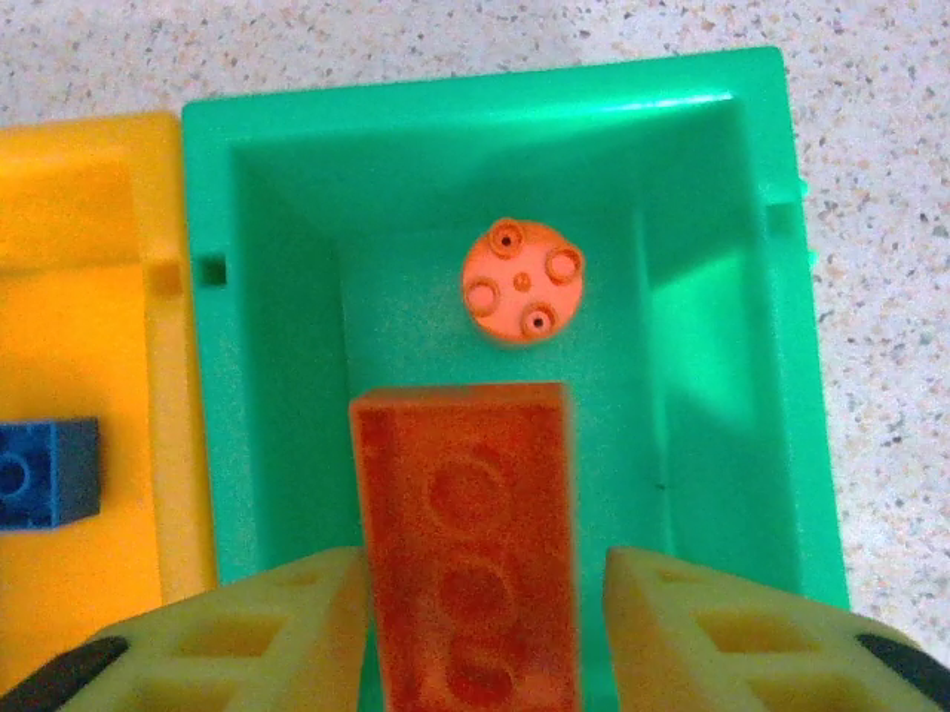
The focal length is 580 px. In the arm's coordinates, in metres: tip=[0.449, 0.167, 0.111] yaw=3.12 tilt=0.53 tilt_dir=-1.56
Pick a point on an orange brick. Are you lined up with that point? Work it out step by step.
Orange brick: at (466, 496)
Going straight down, the gripper lands at: (485, 577)
Error right in the picture ≈ -0.002 m
Error up in the picture ≈ 0.014 m
Picture right, in the arm's axes = (cos(yaw), sin(yaw)) = (cos(3.12), sin(3.12)) = (-1.000, 0.022)
Picture up, in the arm's axes = (-sin(yaw), cos(yaw)) = (-0.022, -1.000)
Move = error right × picture right + error up × picture up = -0.002 × (-1.000, 0.022) + 0.014 × (-0.022, -1.000) = (0.002, -0.014) m
Goal = tip + move = (0.449, 0.167) + (0.002, -0.014) = (0.451, 0.153) m
Length of the move = √(0.002² + (-0.014)²) = 0.014 m
Lined up (within 0.02 m)? 0.014 < 0.02, so yes
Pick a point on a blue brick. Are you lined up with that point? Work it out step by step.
Blue brick: at (48, 456)
Going straight down, the gripper lands at: (485, 577)
Error right in the picture ≈ -0.130 m
Error up in the picture ≈ 0.013 m
Picture right, in the arm's axes = (cos(yaw), sin(yaw)) = (cos(3.12), sin(3.12)) = (-1.000, 0.022)
Picture up, in the arm's axes = (-sin(yaw), cos(yaw)) = (-0.022, -1.000)
Move = error right × picture right + error up × picture up = -0.130 × (-1.000, 0.022) + 0.013 × (-0.022, -1.000) = (0.130, -0.016) m
Goal = tip + move = (0.449, 0.167) + (0.130, -0.016) = (0.579, 0.151) m
Length of the move = √(0.130² + (-0.016)²) = 0.131 m
Lined up (within 0.02 m)? 0.131 ≥ 0.02, so no
